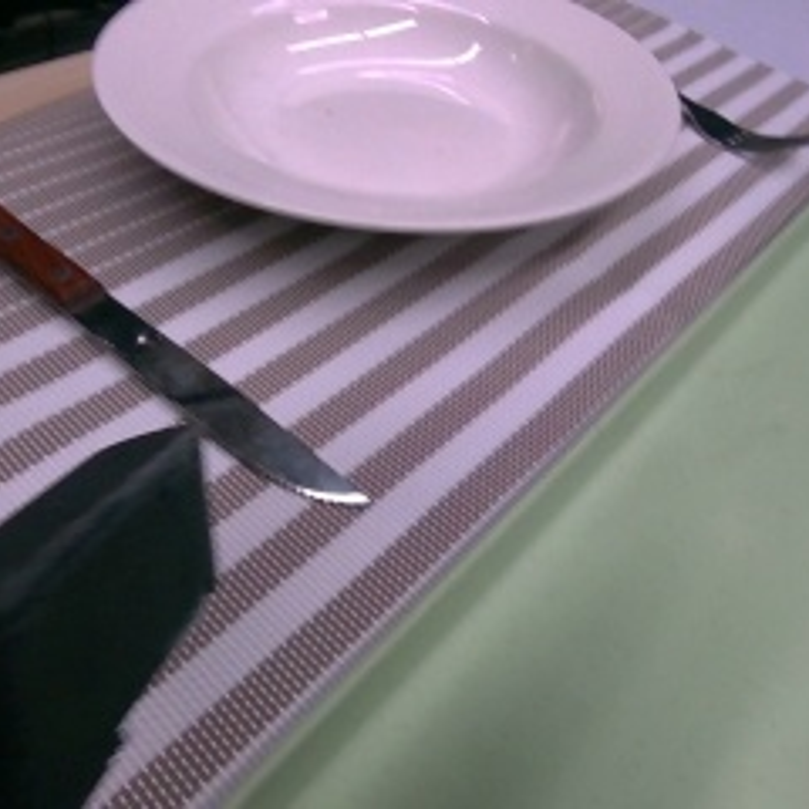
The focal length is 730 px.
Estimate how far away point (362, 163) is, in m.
0.276
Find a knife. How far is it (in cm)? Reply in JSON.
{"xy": [237, 426], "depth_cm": 19.6}
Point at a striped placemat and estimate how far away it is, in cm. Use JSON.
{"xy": [439, 352], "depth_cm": 22.5}
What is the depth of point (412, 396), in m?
0.212
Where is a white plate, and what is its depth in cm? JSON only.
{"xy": [416, 116], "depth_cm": 30.3}
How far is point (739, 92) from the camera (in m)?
0.369
